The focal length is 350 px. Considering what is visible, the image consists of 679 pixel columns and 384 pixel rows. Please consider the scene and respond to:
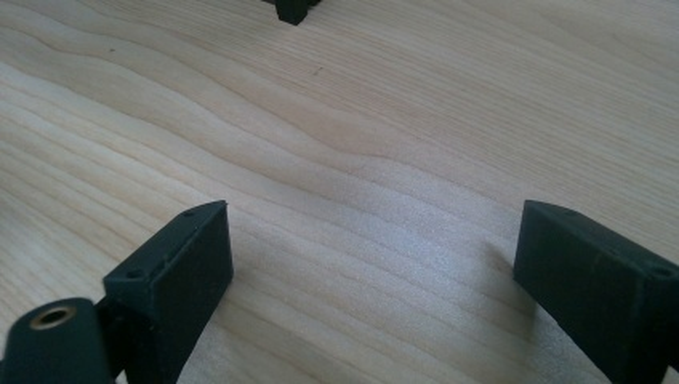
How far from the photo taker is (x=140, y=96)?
3.64 inches

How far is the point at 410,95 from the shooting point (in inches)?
3.59

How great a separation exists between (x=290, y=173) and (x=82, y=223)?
1.86 inches

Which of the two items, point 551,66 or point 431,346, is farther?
point 551,66

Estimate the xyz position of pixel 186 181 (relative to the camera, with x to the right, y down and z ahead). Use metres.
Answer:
(-0.035, -0.002, 0.081)

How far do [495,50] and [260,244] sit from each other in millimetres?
83

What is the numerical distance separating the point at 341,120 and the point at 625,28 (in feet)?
0.288

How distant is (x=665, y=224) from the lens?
74 millimetres

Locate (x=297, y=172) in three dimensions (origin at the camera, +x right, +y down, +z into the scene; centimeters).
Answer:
(-1.0, -0.5, 8.2)

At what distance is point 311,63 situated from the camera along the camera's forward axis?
0.097 metres

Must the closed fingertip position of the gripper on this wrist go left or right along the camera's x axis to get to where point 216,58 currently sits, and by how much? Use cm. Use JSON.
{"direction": "left", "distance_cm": 4.3}

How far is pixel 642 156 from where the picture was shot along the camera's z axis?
0.081 m

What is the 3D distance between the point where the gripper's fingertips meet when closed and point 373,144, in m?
0.033

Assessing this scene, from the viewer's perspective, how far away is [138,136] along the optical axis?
86mm

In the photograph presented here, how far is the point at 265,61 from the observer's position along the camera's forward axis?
0.319 feet

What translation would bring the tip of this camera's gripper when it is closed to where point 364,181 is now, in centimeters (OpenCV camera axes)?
(-0.3, -0.9, -3.2)

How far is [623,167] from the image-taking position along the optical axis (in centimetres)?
8.0

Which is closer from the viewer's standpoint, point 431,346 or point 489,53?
point 431,346

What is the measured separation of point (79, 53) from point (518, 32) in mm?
128

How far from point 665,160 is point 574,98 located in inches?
0.96

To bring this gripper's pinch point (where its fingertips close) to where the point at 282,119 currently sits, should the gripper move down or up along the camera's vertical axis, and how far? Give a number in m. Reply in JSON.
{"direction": "up", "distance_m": 0.025}

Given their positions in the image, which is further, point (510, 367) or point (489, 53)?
point (489, 53)

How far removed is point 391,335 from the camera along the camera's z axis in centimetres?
6.6

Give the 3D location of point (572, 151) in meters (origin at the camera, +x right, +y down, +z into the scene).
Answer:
(0.055, -0.010, 0.082)

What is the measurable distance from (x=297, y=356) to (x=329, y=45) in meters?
0.081
